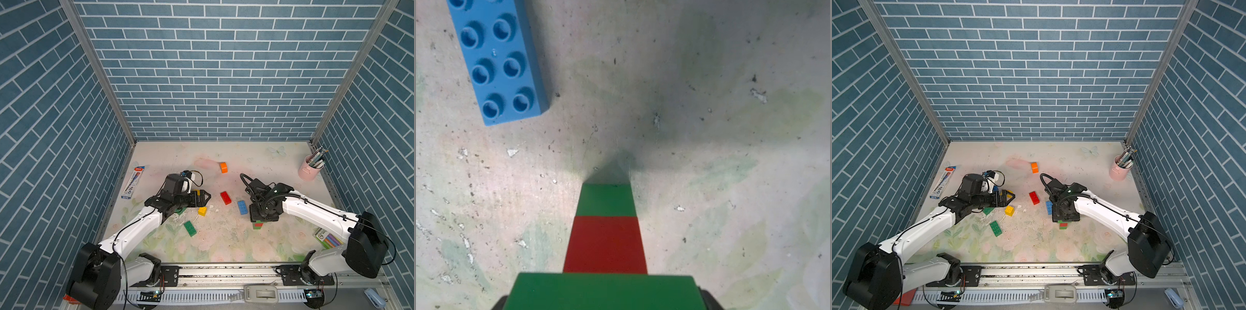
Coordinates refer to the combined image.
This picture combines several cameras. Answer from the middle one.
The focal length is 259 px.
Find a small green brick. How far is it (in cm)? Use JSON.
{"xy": [607, 199], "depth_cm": 15.0}
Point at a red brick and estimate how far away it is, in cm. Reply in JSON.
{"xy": [605, 243], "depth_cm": 11.6}
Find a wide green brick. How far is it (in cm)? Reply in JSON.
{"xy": [605, 300], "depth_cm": 7.6}
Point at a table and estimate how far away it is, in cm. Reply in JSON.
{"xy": [784, 77], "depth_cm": 14.8}
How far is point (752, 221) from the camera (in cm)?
17.3
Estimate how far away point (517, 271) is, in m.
0.189
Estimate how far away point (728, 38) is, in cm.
14.3
